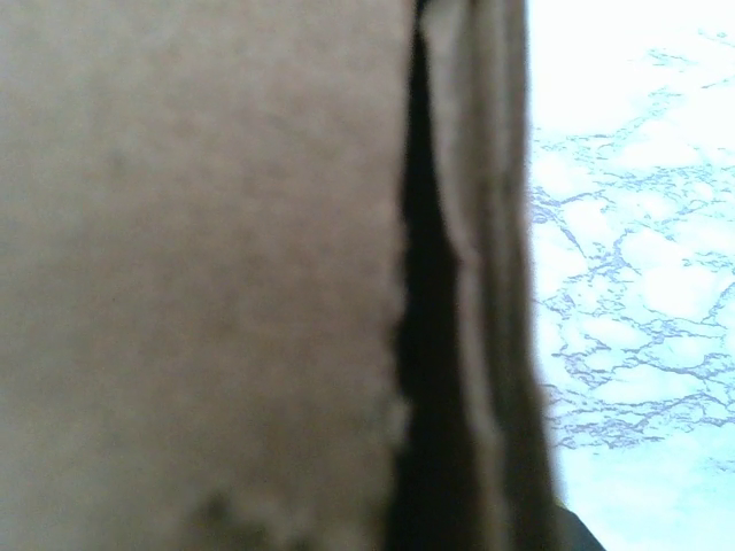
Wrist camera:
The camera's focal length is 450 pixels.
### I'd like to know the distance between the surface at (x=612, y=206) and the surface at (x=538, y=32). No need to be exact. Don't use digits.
eleven centimetres

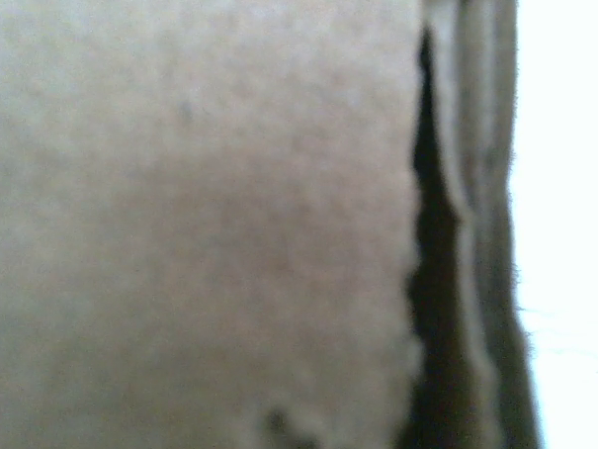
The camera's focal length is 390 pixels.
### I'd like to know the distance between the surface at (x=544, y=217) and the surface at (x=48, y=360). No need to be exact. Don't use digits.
twenty-three centimetres

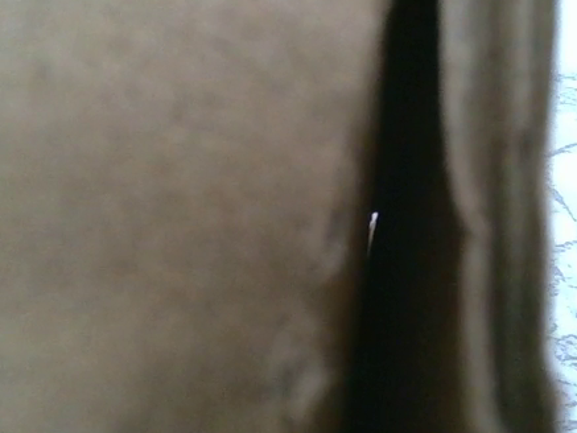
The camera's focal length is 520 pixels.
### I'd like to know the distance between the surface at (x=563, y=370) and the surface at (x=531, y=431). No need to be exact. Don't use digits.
two centimetres

